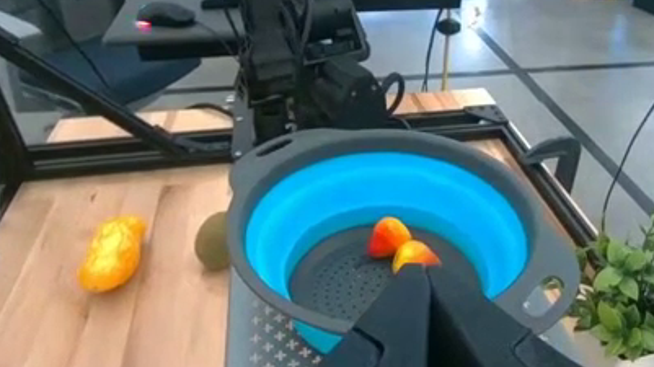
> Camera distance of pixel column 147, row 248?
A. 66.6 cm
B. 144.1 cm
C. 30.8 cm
A
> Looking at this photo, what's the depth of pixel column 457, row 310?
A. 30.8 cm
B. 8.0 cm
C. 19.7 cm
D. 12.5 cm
B
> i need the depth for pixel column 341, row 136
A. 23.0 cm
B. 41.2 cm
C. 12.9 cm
B
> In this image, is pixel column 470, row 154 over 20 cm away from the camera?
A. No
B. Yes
B
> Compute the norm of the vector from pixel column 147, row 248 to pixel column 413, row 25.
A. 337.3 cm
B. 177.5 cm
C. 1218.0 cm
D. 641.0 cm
A
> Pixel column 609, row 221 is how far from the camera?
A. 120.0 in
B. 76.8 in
B
